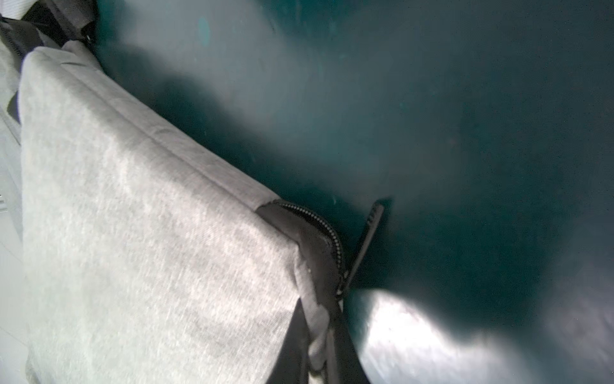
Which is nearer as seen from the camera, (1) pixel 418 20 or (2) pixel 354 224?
(1) pixel 418 20

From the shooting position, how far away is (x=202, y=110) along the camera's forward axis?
0.483 ft

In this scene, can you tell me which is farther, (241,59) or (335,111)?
(241,59)

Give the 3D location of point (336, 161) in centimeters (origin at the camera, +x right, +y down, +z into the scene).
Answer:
(1.2, -1.2, 9.7)

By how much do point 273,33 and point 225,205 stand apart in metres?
0.08

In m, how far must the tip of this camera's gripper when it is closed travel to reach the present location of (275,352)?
0.03

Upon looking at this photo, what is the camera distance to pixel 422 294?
0.281 ft

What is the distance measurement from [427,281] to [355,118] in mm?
67

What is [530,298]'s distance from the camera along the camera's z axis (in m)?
0.07

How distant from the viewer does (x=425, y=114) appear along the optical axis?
75mm

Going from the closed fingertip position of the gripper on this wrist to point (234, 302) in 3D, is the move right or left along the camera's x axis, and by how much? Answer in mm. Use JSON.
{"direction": "left", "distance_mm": 38}

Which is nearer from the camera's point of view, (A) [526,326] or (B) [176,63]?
(A) [526,326]

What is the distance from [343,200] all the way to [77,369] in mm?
282

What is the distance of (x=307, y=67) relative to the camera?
9.8 cm

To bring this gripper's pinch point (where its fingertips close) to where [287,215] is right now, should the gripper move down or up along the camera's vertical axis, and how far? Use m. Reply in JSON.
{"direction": "up", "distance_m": 0.039}

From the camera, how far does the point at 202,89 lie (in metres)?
0.14

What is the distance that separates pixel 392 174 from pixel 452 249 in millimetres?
32

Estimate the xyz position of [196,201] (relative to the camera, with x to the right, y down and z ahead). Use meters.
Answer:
(-0.055, 0.006, 0.105)

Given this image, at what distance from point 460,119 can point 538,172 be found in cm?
2.4

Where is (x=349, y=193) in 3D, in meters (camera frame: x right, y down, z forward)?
(0.018, 0.002, 0.096)

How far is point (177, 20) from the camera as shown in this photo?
0.490 feet

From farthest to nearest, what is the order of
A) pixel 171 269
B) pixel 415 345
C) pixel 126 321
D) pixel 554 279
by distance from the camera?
pixel 126 321 → pixel 171 269 → pixel 415 345 → pixel 554 279

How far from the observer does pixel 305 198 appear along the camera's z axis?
0.362ft

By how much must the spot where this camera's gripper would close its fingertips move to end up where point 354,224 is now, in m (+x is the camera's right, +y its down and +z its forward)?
(0.020, -0.036, 0.002)

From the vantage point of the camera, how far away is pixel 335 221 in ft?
0.34

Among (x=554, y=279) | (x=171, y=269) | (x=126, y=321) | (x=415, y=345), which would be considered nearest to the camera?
(x=554, y=279)

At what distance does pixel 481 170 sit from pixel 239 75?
0.402ft
